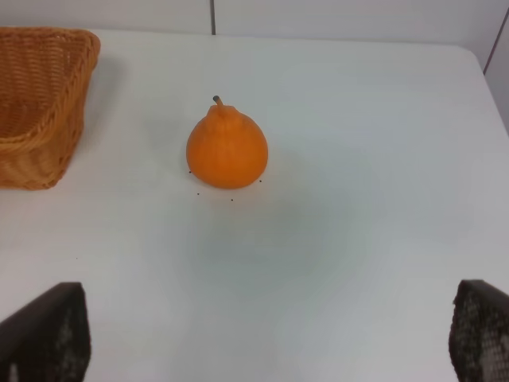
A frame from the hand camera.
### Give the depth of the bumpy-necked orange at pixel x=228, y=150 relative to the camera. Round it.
~46 cm

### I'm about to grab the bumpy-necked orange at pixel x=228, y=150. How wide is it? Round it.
~8 cm

